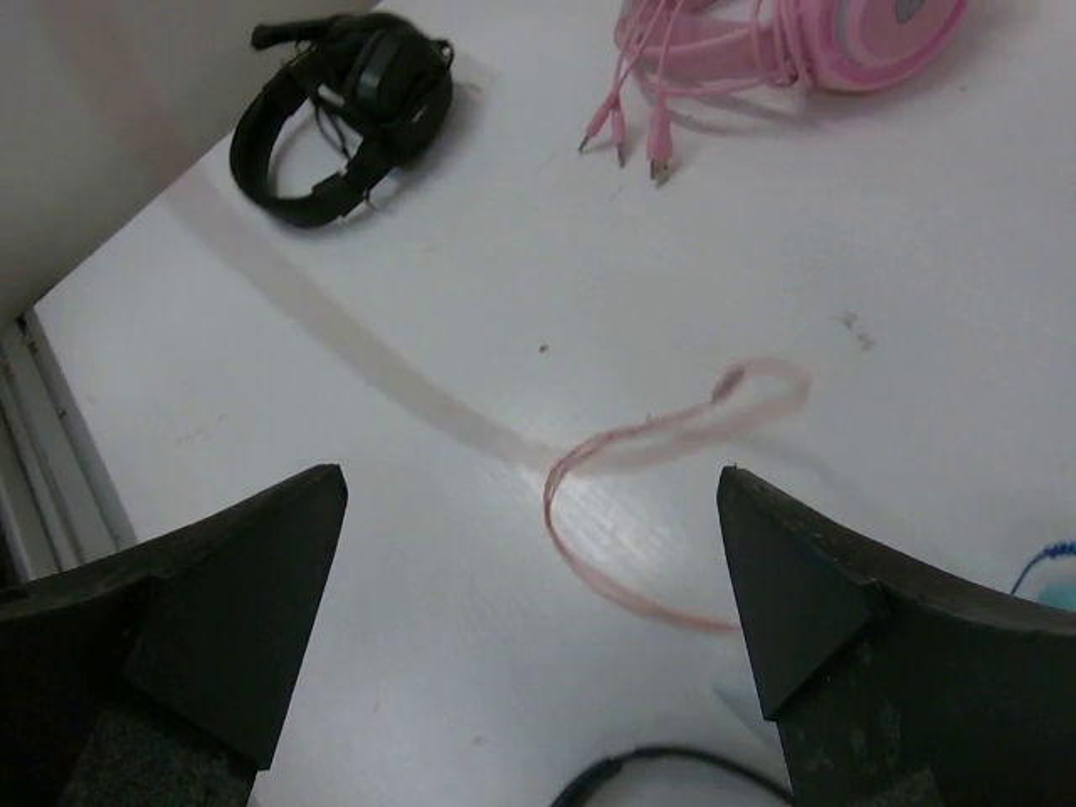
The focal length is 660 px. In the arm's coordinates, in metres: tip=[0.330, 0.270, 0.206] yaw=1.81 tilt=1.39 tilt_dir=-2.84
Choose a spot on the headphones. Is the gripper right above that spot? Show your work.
Headphones: at (367, 71)
Where the gripper would land: (664, 627)
Gap right in the image ≈ -0.164 m
Gap up in the image ≈ 0.358 m
Image right, in the arm's axes = (cos(yaw), sin(yaw)) = (cos(1.81), sin(1.81)) = (-0.237, 0.972)
Image up, in the arm's axes = (-sin(yaw), cos(yaw)) = (-0.972, -0.237)
Move = gap right · image right + gap up · image up = -0.164 · (-0.237, 0.972) + 0.358 · (-0.972, -0.237) = (-0.309, -0.244) m
New position = tip + move = (0.330, 0.270) + (-0.309, -0.244) = (0.021, 0.026) m
Distance to move = √((-0.309)² + (-0.244)²) = 0.394 m
Lined up (within 0.02 m)? 0.394 ≥ 0.02, so no
